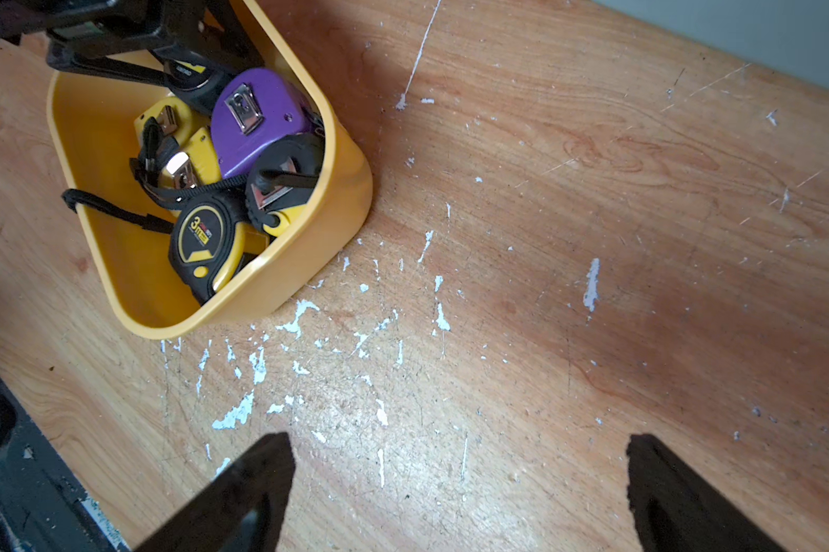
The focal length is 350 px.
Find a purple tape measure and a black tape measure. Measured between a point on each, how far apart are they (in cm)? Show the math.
Purple tape measure: pixel (263, 110), depth ≈ 21.8 cm
Black tape measure: pixel (214, 237), depth ≈ 21.8 cm
Gap in the image plane ≈ 7.9 cm
Depth gap = 21.8 - 21.8 = 0.0 cm
Distance = √(gap in the image plane² + depth gap²) = √(7.9² + 0.0²) = 7.9 cm
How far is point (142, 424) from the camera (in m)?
0.259
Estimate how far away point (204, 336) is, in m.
0.259
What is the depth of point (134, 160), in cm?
25.6
